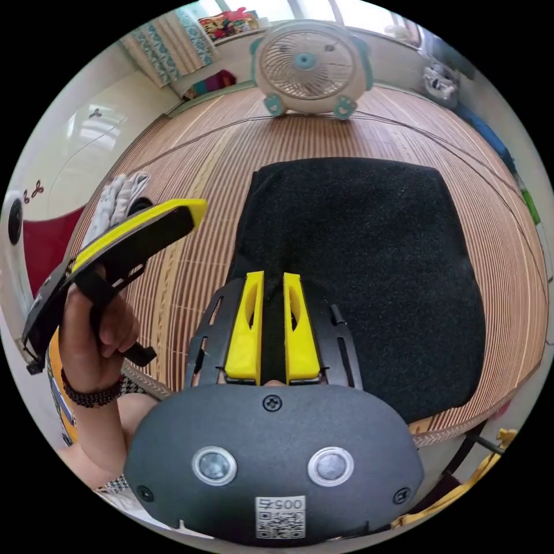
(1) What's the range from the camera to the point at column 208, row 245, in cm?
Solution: Its depth is about 23.2 centimeters.
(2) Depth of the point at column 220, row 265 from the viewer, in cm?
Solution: Roughly 21.9 centimeters from the viewpoint.
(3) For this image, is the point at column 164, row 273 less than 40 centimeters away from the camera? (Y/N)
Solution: Y
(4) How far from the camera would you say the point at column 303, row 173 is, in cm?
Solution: 19.6 centimeters.
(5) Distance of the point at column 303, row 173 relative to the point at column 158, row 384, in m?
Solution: roughly 0.416 meters
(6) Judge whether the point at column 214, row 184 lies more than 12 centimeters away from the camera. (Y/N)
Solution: Y
